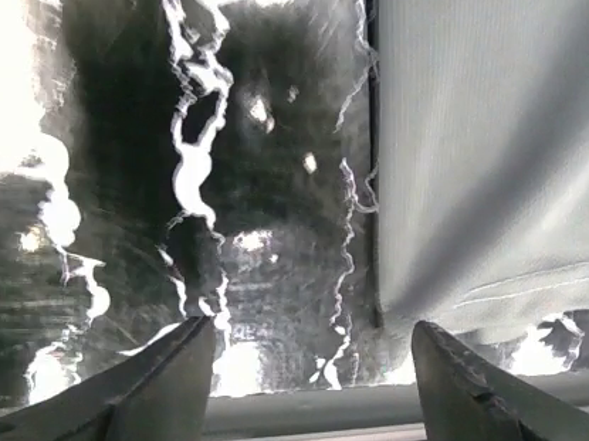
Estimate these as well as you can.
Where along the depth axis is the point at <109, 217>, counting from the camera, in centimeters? About 14.4 centimeters from the camera.
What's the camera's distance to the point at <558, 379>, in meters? That's 0.215 meters.
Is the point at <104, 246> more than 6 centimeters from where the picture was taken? yes
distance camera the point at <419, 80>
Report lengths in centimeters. Close to 14.6 centimeters.
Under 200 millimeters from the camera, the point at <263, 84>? yes
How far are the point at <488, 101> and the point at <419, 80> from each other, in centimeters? approx 2.3 centimeters
